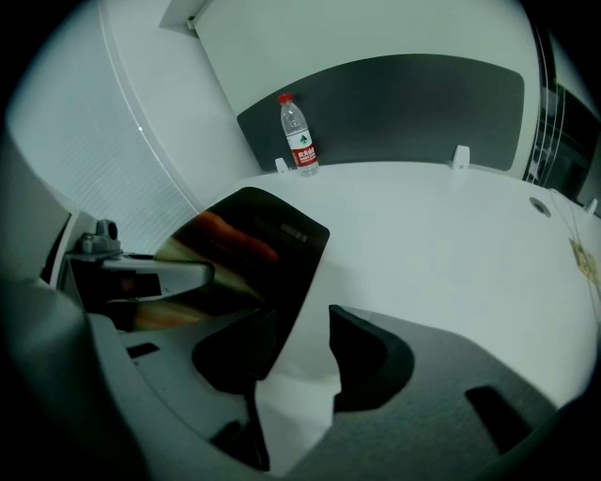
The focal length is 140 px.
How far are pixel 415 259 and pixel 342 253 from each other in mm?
95

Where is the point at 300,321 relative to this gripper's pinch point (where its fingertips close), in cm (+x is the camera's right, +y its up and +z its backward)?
(0.5, -4.5, -4.1)

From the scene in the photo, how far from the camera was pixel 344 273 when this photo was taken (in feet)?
0.554

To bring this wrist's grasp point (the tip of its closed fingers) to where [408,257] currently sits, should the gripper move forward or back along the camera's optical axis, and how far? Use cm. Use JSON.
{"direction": "forward", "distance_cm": 4.2}

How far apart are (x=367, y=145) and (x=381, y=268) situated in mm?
320

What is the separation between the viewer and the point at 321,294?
161 millimetres

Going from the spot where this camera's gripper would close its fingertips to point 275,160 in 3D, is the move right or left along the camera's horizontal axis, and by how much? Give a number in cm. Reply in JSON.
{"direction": "left", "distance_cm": 8.7}

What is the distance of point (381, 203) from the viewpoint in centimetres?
22.6

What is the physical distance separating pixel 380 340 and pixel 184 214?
2.454 ft

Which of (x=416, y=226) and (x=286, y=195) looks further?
(x=286, y=195)

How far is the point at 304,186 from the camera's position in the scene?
1.183 ft

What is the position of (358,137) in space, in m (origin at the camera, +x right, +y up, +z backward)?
(0.142, 0.250, -0.302)

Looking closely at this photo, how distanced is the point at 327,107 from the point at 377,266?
37.1 centimetres

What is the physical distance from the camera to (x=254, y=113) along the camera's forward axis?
0.348 meters

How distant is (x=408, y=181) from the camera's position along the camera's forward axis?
24.0 centimetres

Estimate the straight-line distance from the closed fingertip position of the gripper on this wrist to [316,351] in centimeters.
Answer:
7.0

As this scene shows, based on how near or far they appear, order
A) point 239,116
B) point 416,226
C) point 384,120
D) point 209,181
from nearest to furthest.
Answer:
point 416,226 → point 384,120 → point 239,116 → point 209,181

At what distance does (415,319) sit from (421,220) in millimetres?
143

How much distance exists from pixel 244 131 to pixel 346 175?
396mm

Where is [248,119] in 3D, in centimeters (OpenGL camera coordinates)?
(-17.9, 38.7, -37.4)

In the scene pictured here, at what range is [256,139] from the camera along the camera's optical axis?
0.427 m

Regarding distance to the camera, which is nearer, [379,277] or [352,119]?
[379,277]

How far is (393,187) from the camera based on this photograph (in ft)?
0.799

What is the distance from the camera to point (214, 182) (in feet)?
1.946

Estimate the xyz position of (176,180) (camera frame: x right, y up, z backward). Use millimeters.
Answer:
(-535, 235, -458)

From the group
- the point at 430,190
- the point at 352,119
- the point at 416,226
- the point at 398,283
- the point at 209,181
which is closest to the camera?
the point at 398,283

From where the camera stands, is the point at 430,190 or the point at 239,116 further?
the point at 239,116
